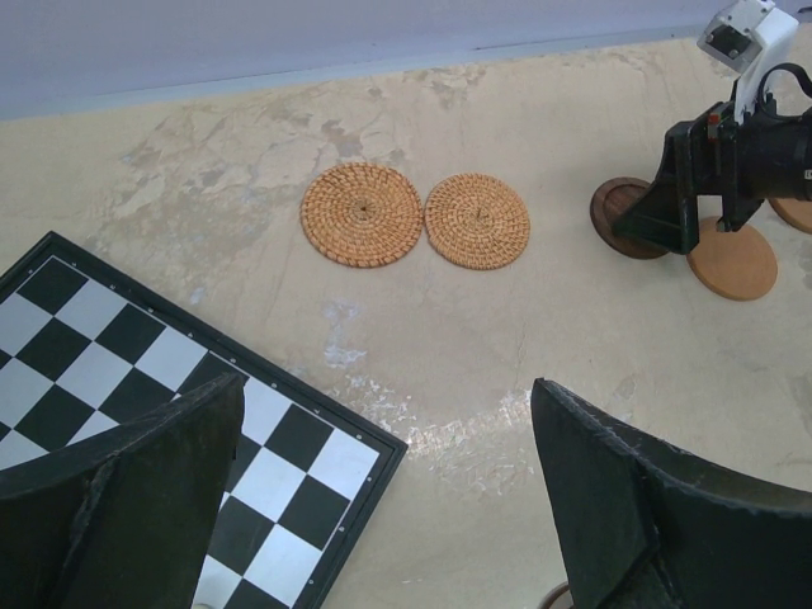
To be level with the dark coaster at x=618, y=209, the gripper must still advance 30cm.
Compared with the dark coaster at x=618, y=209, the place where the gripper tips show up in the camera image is lower.
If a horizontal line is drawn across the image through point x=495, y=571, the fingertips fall above it.
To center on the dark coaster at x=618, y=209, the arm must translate right.
